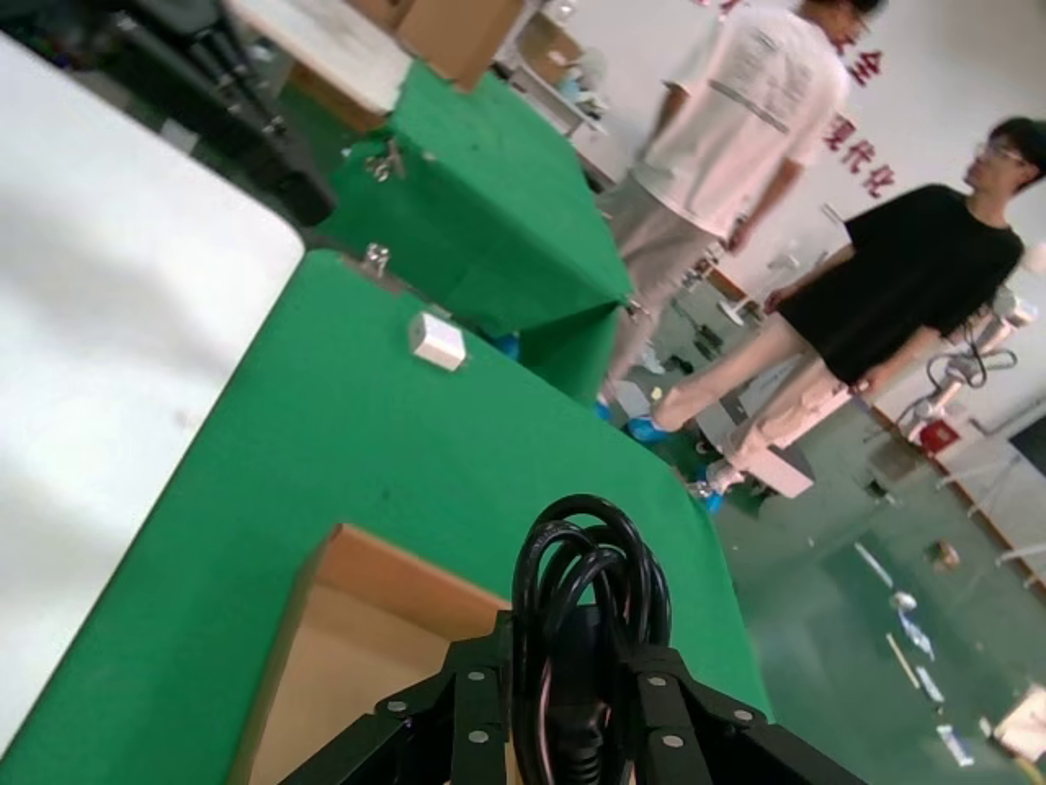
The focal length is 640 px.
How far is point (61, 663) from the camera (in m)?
0.288
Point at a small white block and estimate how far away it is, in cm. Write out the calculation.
Pixel: (437, 342)
Endpoints: (411, 328), (466, 356)
Size in the image = sqrt((466 - 411)^2 + (356 - 328)^2) = 62 px
True size ≈ 6.4 cm
Depth = focal length * true size / size in the image = 640 * 6.4 / 62 = 66.1 cm
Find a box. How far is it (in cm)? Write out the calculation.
Pixel: (546, 48)
Endpoints: (530, 66), (565, 31)
Size in the image = sqrt((565 - 530)^2 + (66 - 31)^2) = 49 px
True size ≈ 27.9 cm
Depth = focal length * true size / size in the image = 640 * 27.9 / 49 = 364.4 cm
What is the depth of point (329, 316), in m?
0.609
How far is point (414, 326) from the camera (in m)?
0.676
